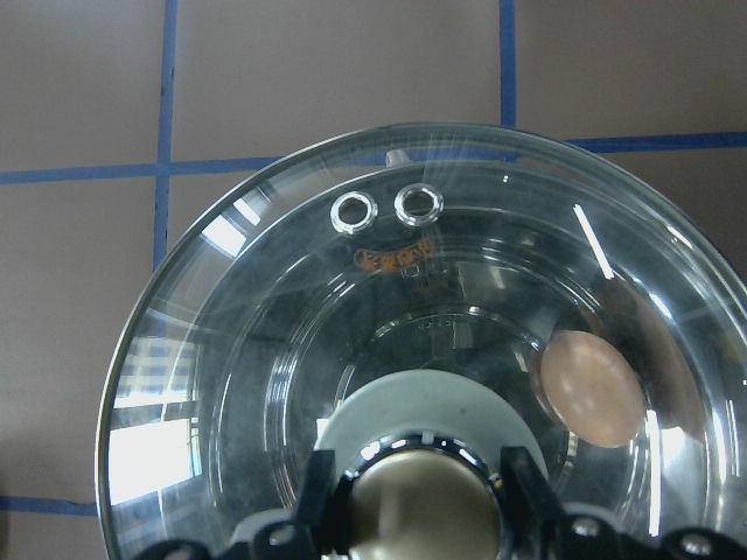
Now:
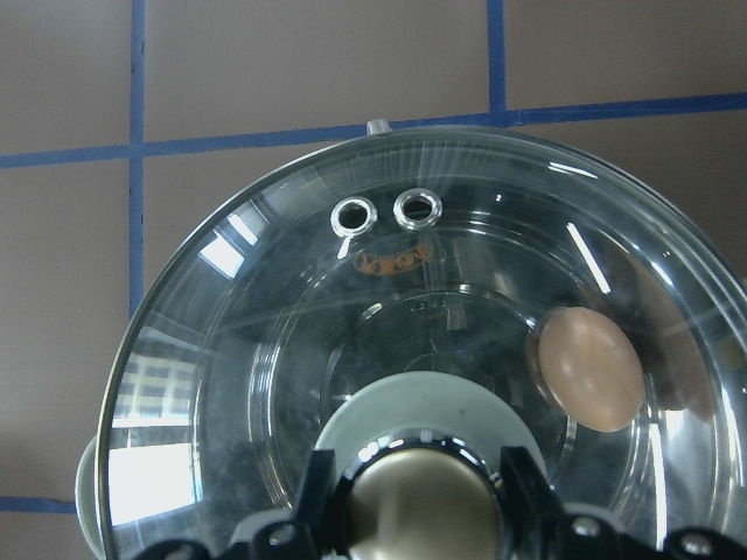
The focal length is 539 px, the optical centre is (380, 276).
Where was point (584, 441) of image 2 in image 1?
[584, 459]
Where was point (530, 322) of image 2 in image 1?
[535, 344]
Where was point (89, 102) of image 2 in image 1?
[119, 121]
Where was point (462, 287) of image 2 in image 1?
[471, 309]
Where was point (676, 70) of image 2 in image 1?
[678, 108]
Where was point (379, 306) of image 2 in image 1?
[391, 325]
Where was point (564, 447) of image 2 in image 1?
[565, 465]
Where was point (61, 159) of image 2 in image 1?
[91, 175]
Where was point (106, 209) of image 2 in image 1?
[132, 224]
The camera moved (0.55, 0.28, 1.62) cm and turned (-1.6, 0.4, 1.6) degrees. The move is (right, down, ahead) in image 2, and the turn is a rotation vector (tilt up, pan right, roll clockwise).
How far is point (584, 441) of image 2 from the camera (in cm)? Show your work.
Same point in image 1: (584, 459)
Lens distortion: small
With the camera's turn undone = (584, 459) rotated by (1.6, -0.4, -1.6) degrees = (583, 436)
Disparity in y = 436 - 441 = -5 px, too small to triangulate
Depth by eye ≈ 26.1 cm
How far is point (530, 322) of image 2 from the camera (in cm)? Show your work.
Same point in image 1: (535, 344)
Lens distortion: small
With the camera's turn undone = (535, 344) rotated by (1.6, -0.4, -1.6) degrees = (532, 324)
Disparity in x = 532 - 530 = 2 px, too small to triangulate
Depth by eye ≈ 27.0 cm
